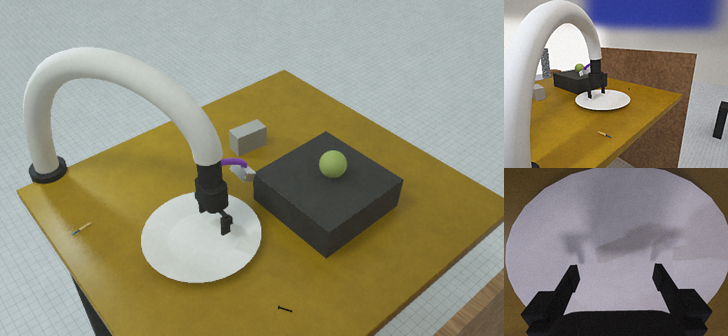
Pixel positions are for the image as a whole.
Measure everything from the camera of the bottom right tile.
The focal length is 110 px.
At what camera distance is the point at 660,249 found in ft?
0.415

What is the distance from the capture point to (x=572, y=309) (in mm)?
169

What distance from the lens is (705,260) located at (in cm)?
12.5

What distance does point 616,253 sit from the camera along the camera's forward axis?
0.418ft

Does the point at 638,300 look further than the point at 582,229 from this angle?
Yes

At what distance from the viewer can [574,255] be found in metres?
0.126

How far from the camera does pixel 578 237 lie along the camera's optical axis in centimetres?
11.2

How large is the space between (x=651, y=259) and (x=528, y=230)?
0.432 ft

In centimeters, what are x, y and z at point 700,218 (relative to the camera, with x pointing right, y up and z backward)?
(7.7, 3.1, -9.8)

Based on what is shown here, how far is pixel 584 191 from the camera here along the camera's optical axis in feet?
0.276

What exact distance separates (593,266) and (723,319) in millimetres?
283

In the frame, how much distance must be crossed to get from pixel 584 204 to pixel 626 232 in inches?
1.94

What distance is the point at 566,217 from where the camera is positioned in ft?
0.316

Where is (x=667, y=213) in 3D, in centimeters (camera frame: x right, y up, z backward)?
(4.7, 3.5, -9.8)

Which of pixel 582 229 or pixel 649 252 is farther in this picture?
pixel 649 252

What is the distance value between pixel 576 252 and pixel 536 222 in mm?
46

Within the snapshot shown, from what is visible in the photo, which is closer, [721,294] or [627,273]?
[627,273]
